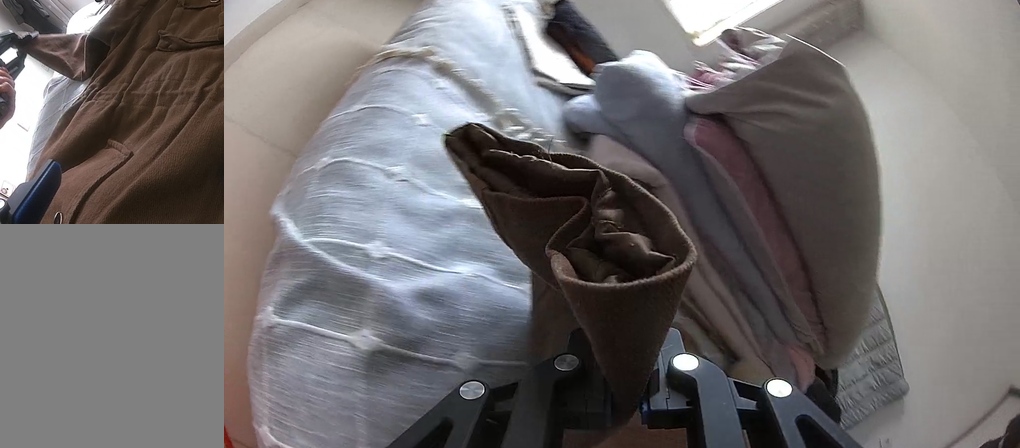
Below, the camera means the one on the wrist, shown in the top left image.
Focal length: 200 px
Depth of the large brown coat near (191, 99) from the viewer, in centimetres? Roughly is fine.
15 centimetres
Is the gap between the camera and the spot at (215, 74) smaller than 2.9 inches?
No
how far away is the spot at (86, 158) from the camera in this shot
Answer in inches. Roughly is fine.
8 inches
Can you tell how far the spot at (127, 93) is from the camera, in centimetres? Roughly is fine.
21 centimetres
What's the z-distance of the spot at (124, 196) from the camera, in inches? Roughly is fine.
5 inches
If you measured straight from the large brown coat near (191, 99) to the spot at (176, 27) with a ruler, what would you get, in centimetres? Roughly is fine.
14 centimetres
